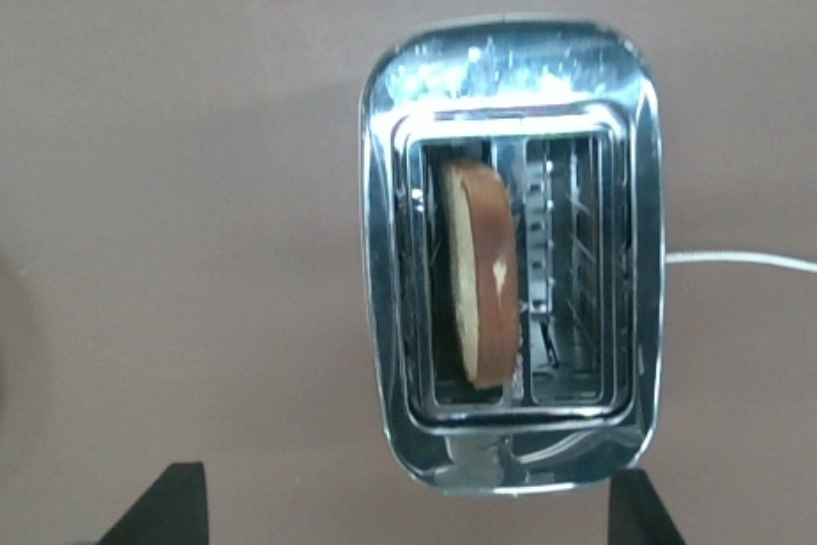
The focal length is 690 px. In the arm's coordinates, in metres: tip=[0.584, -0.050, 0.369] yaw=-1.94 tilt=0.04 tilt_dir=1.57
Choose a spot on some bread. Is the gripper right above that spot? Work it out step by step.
Bread: pixel (478, 275)
Where the gripper would land: (449, 301)
Error right in the picture ≈ 0.015 m
Error up in the picture ≈ 0.024 m
Picture right, in the arm's axes = (cos(yaw), sin(yaw)) = (cos(-1.94), sin(-1.94)) = (-0.361, -0.933)
Picture up, in the arm's axes = (-sin(yaw), cos(yaw)) = (0.933, -0.361)
Move = error right × picture right + error up × picture up = 0.015 × (-0.361, -0.933) + 0.024 × (0.933, -0.361) = (0.017, -0.023) m
New position = tip + move = (0.584, -0.050) + (0.017, -0.023) = (0.601, -0.073) m
Distance to move = √(0.017² + (-0.023)²) = 0.029 m
Lined up (within 0.02 m)? 0.029 ≥ 0.02, so no
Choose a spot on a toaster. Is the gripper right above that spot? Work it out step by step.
Toaster: pixel (510, 84)
Where the gripper would land: (449, 301)
Error right in the picture ≈ 0.032 m
Error up in the picture ≈ 0.110 m
Picture right, in the arm's axes = (cos(yaw), sin(yaw)) = (cos(-1.94), sin(-1.94)) = (-0.361, -0.933)
Picture up, in the arm's axes = (-sin(yaw), cos(yaw)) = (0.933, -0.361)
Move = error right × picture right + error up × picture up = 0.032 × (-0.361, -0.933) + 0.110 × (0.933, -0.361) = (0.091, -0.070) m
New position = tip + move = (0.584, -0.050) + (0.091, -0.070) = (0.675, -0.120) m
Distance to move = √(0.091² + (-0.070)²) = 0.115 m
Lined up (within 0.02 m)? 0.115 ≥ 0.02, so no
